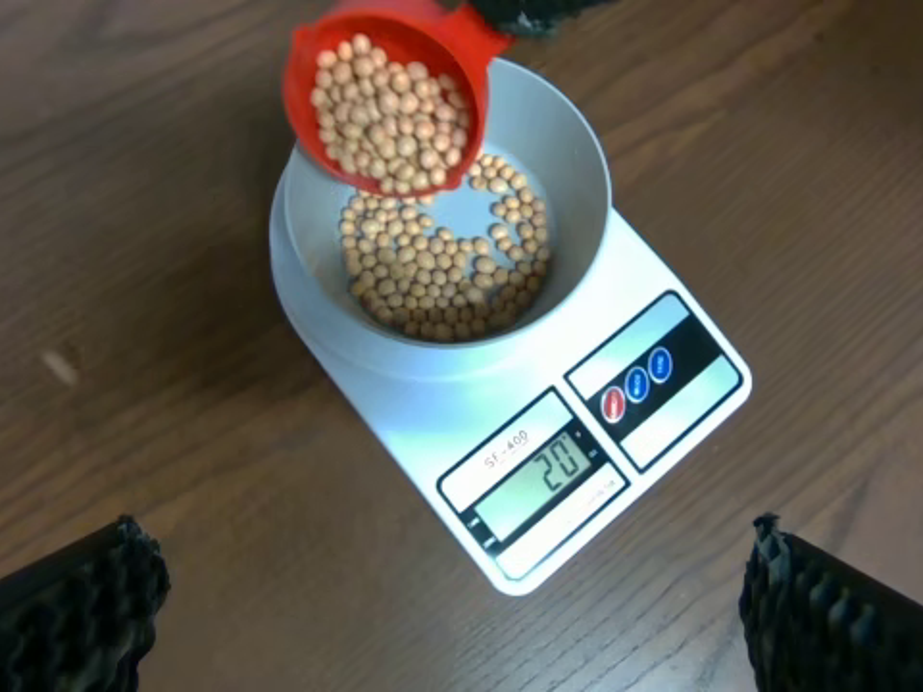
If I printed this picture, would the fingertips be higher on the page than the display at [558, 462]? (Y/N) N.
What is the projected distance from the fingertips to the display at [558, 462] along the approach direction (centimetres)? Roughly 15.1 cm ahead of the tips.
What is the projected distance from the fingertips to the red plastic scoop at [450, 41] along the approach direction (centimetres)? Roughly 12.0 cm ahead of the tips.
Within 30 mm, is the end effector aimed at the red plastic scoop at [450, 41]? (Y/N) N
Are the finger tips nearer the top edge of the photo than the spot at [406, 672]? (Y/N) Y.
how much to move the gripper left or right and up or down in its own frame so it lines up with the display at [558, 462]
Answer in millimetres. It's 44 mm to the right and 92 mm down in the gripper's frame.
